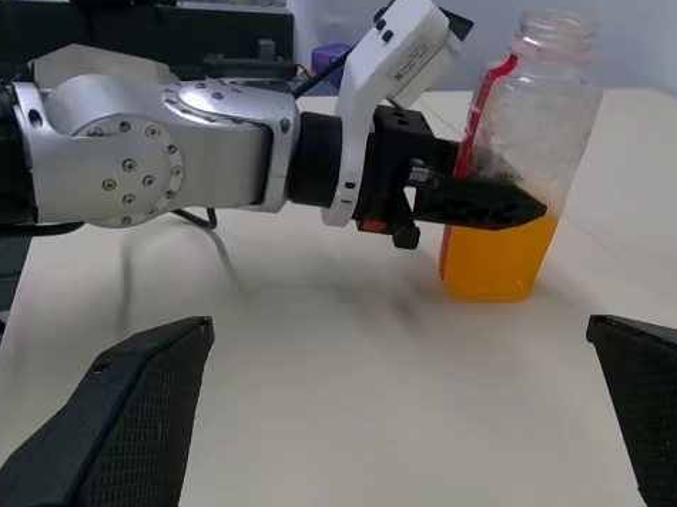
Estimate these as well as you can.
quick check: the drink at pixel (496, 261) or the surface at (265, 237) closer to cam?
a. the surface at (265, 237)
b. the drink at pixel (496, 261)

b.

Camera-to-surface at (672, 410) range?
a. 3.0 cm
b. 7.8 cm
c. 12.7 cm
d. 4.9 cm

b.

What depth would a depth sensor at the camera report for the surface at (603, 292)?
a. 35.5 cm
b. 51.7 cm

a.

